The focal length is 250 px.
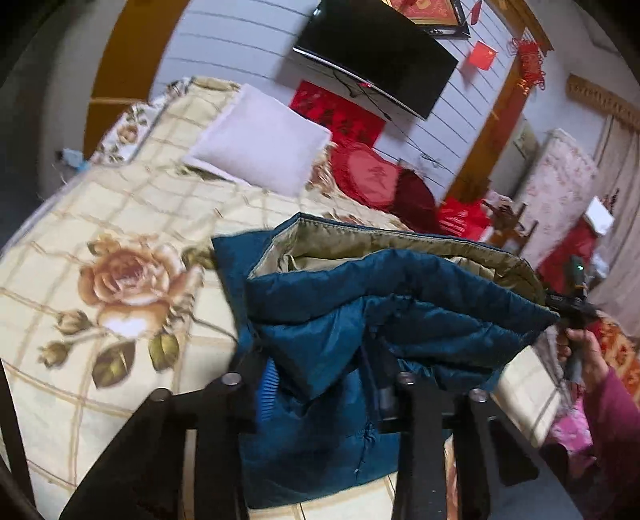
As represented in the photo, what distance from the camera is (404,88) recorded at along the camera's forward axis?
86.0 cm

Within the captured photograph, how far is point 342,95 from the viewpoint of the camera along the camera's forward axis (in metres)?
0.946

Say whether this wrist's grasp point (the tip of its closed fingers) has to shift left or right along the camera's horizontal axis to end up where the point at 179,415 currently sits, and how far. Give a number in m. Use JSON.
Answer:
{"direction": "left", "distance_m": 0.046}

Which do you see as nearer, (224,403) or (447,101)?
(224,403)

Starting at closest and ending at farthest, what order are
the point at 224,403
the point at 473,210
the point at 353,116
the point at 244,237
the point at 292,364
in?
the point at 224,403 < the point at 292,364 < the point at 244,237 < the point at 353,116 < the point at 473,210

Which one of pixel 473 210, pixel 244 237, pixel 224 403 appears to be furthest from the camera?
pixel 473 210

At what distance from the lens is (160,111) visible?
54.0 centimetres

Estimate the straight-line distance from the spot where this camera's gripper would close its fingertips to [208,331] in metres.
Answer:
0.194

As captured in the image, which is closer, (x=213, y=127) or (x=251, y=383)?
(x=251, y=383)

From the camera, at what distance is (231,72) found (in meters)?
0.736

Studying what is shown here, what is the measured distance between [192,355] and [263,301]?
20.0 centimetres

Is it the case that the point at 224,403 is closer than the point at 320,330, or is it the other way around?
the point at 224,403

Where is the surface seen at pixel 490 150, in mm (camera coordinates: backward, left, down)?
(-1272, -1195, -826)

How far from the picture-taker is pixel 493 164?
4.426 feet

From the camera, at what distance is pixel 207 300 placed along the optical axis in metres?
0.299

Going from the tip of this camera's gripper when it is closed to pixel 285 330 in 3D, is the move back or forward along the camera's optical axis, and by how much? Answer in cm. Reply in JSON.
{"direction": "back", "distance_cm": 3.4}

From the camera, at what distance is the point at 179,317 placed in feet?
0.824

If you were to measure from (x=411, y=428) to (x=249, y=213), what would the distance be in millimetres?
533

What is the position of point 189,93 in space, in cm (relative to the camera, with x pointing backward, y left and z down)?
(-59.5, 44.8, -59.8)

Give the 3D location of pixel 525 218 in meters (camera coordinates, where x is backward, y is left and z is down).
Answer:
(-1.142, -1.312, -0.321)

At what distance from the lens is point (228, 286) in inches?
12.07

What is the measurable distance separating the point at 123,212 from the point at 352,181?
98.3 centimetres

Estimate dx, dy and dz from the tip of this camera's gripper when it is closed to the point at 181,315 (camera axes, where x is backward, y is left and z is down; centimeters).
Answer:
(-12.2, 16.2, 2.0)

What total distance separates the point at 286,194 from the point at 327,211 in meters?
0.137

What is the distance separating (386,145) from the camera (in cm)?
117.7

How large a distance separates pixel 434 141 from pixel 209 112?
47.65 inches

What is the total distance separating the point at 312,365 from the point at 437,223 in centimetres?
153.5
